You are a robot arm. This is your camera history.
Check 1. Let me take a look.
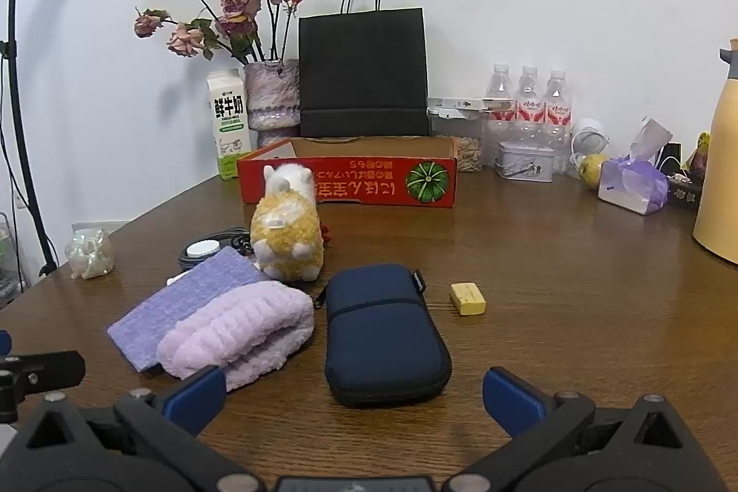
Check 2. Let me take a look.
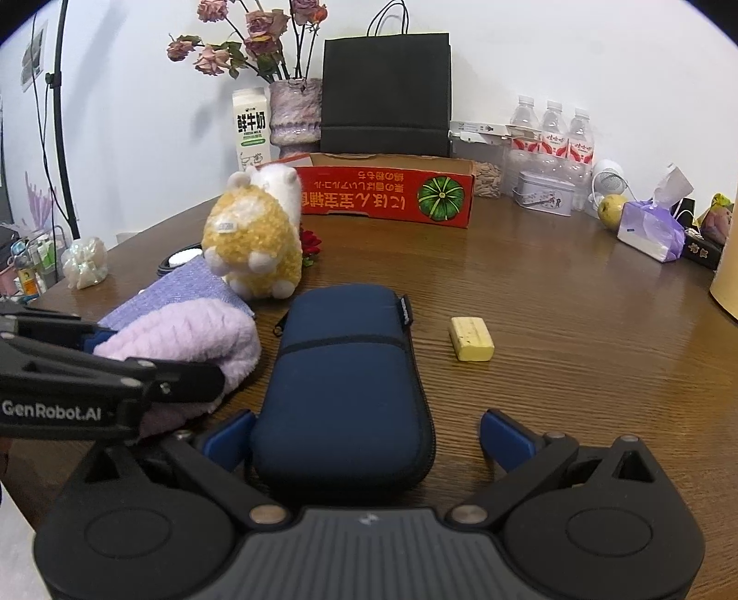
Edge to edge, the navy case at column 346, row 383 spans 6.9 centimetres.
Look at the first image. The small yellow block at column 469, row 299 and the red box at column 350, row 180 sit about 30.6 centimetres from each other.
